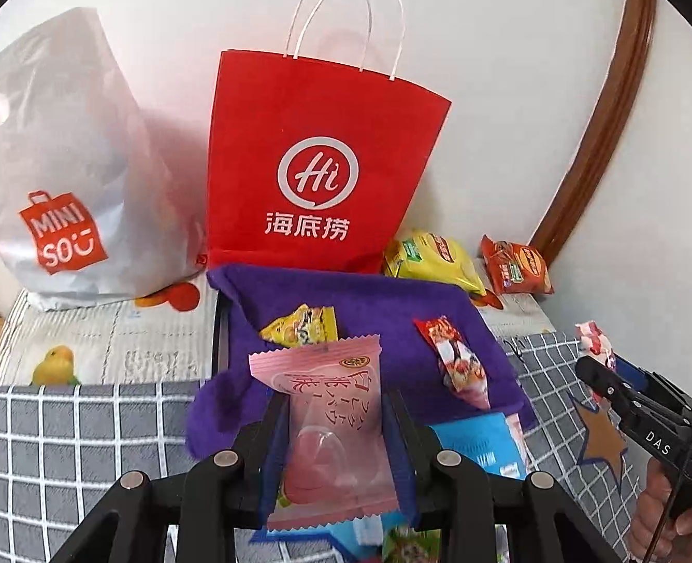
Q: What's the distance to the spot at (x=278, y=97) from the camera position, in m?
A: 0.250 m
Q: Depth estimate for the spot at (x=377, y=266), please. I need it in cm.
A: 42.2 cm
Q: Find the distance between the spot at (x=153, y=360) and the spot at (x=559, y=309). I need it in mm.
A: 787 mm
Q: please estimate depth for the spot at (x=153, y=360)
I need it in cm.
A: 26.6 cm
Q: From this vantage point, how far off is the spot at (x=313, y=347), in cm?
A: 12.1 cm
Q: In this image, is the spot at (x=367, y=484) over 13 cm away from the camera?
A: no
